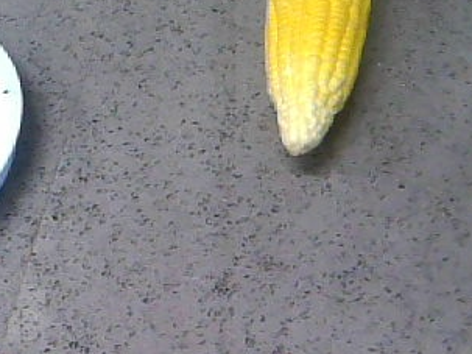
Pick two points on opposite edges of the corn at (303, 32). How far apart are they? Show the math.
True size ≈ 4.5 cm
Edges: (265, 28), (365, 40)
Size in pixels = √((365 - 265)² + (40 - 28)²) = 101 px
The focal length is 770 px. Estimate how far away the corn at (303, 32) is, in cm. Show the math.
Distance = focal length · true size / size in pixels = 770 · 4.5 / 101 = 34.3 cm
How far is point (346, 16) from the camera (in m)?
0.345
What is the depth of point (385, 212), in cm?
32.8
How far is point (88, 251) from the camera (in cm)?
33.2
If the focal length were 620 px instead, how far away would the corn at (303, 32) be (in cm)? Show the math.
Distance = focal length · true size / size in pixels = 620 · 4.5 / 101 = 27.6 cm
